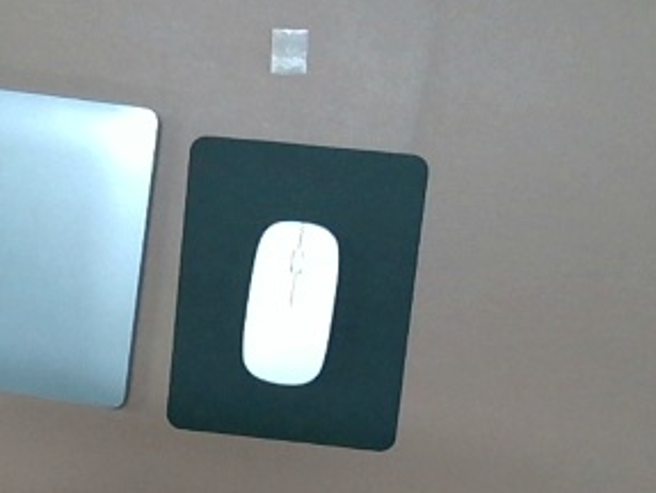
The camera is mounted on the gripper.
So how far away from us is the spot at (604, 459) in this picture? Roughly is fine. Around 63 cm
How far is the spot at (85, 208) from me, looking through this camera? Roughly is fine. Around 60 cm
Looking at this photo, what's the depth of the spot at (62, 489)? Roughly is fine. Around 62 cm
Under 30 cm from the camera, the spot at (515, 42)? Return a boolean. False
